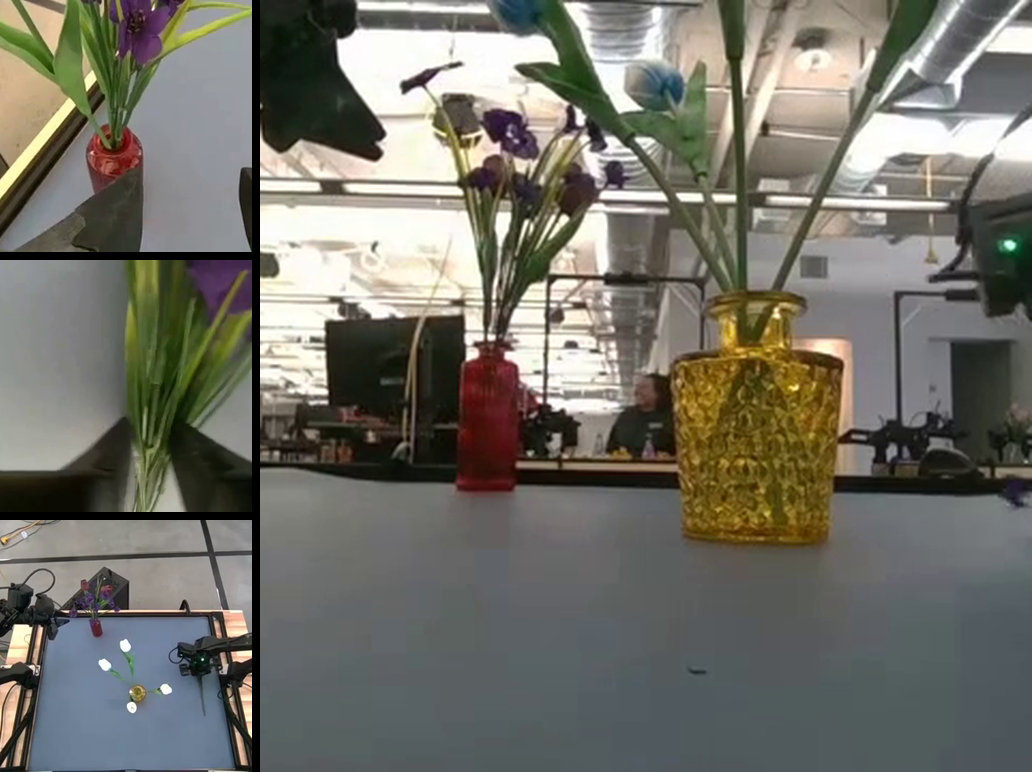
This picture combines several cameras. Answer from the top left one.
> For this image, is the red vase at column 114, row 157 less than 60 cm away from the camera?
yes
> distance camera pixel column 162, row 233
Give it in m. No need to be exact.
About 0.38 m.
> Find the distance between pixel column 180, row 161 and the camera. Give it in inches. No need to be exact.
About 17 in.
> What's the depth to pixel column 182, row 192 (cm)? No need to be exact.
41 cm or so.
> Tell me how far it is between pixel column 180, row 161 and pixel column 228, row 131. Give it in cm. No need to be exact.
Straight line: 8 cm.
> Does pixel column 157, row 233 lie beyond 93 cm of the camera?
no
